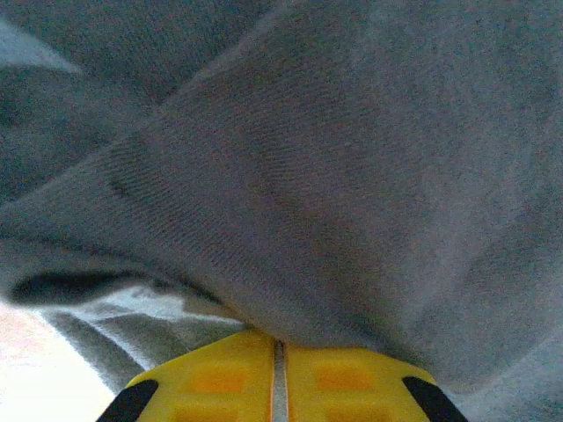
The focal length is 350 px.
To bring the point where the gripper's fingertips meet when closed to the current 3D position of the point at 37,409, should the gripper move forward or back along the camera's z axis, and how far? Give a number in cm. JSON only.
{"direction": "forward", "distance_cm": 2.7}

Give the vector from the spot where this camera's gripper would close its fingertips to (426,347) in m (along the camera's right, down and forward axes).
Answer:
(0.041, 0.003, 0.003)

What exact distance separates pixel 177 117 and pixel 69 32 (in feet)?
0.092

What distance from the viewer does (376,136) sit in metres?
0.079

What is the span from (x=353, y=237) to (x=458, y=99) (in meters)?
0.042

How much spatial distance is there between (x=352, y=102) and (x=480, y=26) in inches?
1.44

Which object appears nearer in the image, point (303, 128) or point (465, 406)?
point (303, 128)

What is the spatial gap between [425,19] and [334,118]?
1.21 inches

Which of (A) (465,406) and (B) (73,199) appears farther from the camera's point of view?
(A) (465,406)

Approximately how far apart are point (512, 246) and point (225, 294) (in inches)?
3.18

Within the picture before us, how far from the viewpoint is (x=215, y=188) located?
80mm

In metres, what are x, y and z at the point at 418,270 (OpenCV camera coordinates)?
(0.037, 0.015, 0.090)

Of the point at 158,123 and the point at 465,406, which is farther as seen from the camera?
the point at 465,406

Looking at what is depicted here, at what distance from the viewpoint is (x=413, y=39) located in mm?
78

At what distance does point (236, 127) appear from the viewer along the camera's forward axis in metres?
0.078

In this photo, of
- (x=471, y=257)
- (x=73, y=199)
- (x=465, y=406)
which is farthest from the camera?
(x=465, y=406)

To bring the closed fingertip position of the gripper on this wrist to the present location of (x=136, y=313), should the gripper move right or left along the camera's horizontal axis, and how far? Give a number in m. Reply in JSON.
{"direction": "left", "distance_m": 0.037}

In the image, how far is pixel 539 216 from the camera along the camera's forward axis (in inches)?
3.77

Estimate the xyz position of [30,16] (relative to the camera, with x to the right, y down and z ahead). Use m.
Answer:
(-0.050, -0.040, 0.070)

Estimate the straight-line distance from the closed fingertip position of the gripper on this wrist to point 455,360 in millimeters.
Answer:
53

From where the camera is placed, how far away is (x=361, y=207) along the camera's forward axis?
3.25 inches

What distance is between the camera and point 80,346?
0.311 ft

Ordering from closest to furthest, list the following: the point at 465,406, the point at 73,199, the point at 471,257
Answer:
the point at 73,199
the point at 471,257
the point at 465,406

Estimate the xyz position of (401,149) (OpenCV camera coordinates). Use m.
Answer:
(0.029, -0.015, 0.081)

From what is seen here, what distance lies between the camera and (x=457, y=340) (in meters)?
0.099

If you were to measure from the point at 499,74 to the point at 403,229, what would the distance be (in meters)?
0.045

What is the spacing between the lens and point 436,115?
0.270 ft
